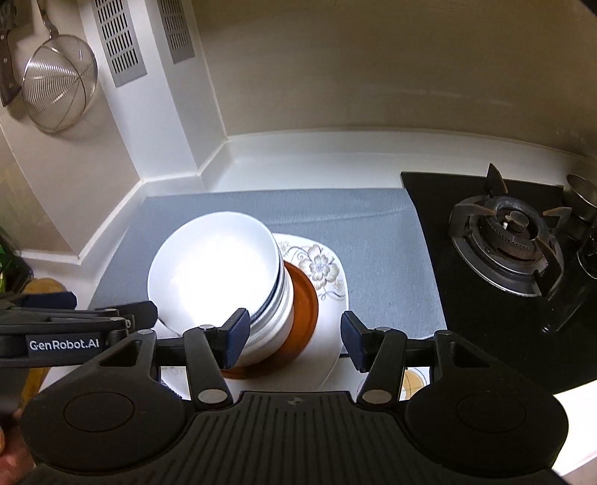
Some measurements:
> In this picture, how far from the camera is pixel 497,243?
About 29.9cm
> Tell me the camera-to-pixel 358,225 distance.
About 38.4cm
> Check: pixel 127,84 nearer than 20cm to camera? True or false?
False
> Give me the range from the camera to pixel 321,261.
About 30.7cm
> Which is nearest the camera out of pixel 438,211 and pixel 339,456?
Pixel 339,456
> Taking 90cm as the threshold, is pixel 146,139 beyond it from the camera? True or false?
False
